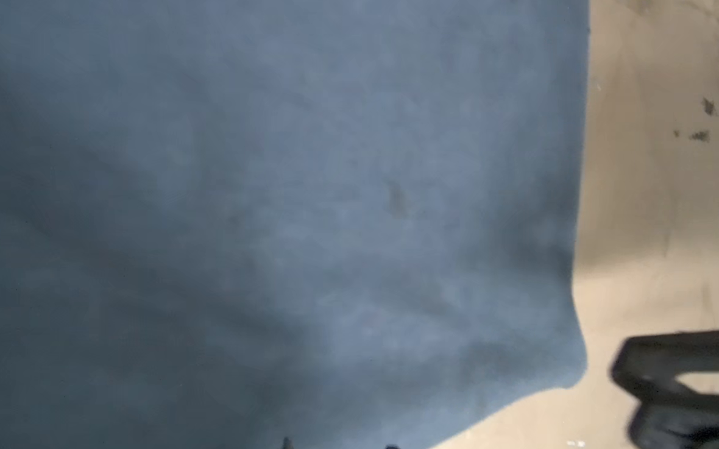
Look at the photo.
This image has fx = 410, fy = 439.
Of the point at (641, 162) and the point at (200, 410), the one sitting further away is the point at (641, 162).
Judging by eye, the point at (89, 417) is 0.095 meters from the camera.
In camera coordinates, the point at (710, 364) has a depth of 0.114 meters.
Relative to the camera, the point at (255, 441) sits at a depth of 0.119 meters.
From where the picture was taken, the point at (278, 237) is about 0.111 meters away.
The range from the camera to the point at (643, 16) is 0.220 meters.
Measured in 3D, the distance from the point at (641, 162) to the point at (710, 364) is 0.141 meters.
